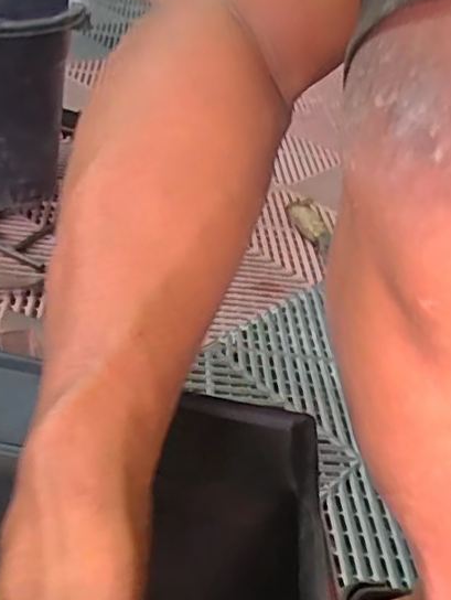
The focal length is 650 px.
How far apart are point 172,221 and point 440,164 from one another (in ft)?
0.349

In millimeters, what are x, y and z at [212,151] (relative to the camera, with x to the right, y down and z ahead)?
(-5, -52, 238)

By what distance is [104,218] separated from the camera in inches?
8.48

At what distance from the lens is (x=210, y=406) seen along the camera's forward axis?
289mm

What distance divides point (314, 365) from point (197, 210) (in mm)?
508

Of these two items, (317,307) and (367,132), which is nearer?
(367,132)

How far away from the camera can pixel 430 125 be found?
0.132 m

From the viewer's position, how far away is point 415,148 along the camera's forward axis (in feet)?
0.447

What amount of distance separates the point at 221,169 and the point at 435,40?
0.115 metres

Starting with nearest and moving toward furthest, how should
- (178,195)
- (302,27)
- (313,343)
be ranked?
(178,195) < (302,27) < (313,343)

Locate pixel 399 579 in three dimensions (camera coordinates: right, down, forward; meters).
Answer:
(0.141, 0.225, 0.514)

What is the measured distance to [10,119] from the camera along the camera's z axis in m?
0.804

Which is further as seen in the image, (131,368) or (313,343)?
(313,343)

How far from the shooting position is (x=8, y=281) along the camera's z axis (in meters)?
0.722

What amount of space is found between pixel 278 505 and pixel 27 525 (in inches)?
5.34

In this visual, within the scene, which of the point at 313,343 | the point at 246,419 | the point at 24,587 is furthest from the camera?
the point at 313,343

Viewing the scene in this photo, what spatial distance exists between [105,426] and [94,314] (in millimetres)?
37

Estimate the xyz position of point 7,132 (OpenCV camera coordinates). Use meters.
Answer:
(-0.270, -0.205, 0.811)

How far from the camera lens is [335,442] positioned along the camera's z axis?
62.1cm

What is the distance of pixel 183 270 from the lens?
22.2 centimetres

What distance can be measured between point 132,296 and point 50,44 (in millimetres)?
645

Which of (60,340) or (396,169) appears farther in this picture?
(60,340)

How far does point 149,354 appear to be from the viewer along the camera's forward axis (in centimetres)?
20.3
